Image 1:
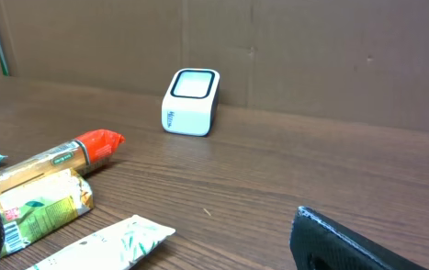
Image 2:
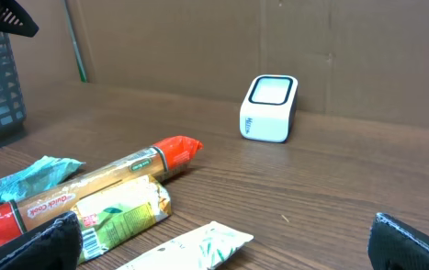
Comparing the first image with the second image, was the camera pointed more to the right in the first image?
yes
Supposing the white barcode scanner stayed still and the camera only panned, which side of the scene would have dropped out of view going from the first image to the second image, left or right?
right
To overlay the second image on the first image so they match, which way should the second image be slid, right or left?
left
